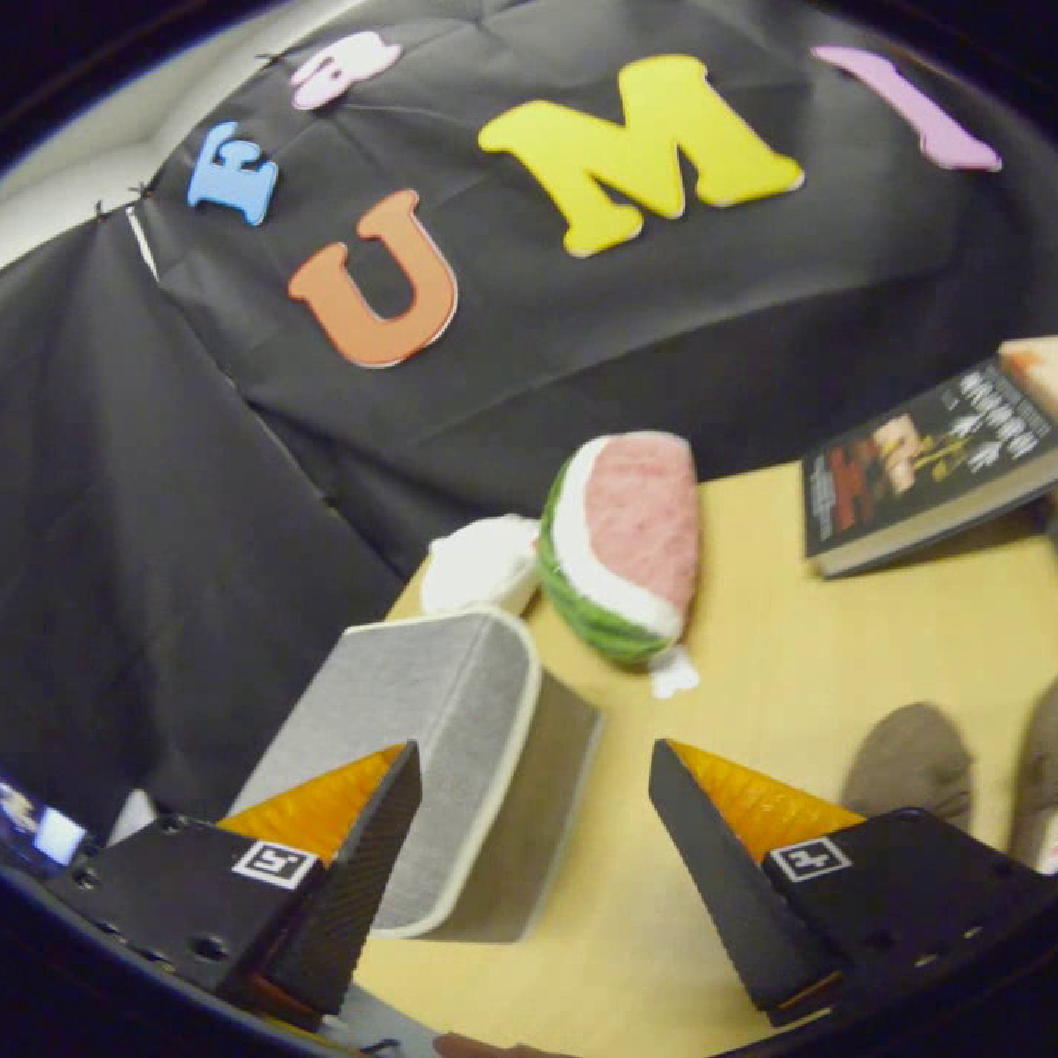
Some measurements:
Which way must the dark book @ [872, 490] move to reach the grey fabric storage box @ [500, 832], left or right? left
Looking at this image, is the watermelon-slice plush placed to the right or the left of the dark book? left
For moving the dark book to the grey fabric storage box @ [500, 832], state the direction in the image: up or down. down
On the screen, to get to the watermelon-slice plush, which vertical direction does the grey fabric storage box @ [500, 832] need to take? up
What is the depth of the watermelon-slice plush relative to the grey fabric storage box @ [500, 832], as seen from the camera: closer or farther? farther
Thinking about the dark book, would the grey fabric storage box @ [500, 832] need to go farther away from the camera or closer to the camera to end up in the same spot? farther
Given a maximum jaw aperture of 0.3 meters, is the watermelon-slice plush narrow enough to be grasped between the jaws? yes
